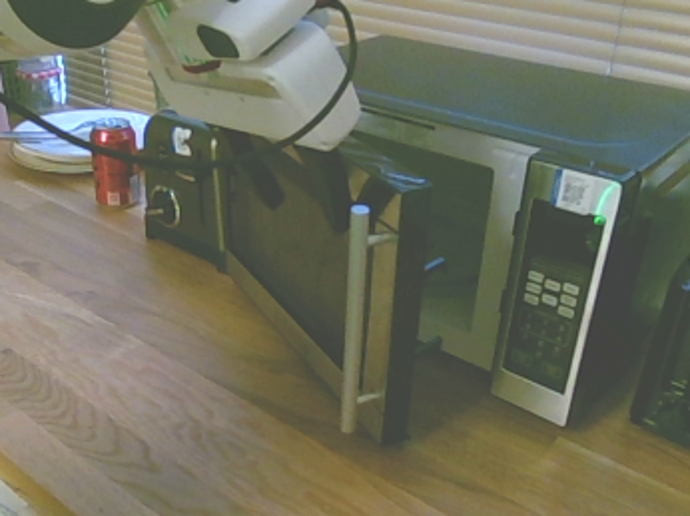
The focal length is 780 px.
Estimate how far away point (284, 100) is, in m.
0.517
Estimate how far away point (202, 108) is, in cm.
61.4
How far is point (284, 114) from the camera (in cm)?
53.0
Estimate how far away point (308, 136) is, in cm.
52.9
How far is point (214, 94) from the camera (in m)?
0.582
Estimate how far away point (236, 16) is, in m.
0.475
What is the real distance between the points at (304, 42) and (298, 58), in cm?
1.2
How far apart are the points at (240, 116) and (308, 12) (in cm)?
11.0
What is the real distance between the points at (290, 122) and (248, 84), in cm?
4.1
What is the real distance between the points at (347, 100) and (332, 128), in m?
0.021
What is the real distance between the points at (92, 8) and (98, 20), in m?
0.008
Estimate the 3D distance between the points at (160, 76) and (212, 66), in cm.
10.6
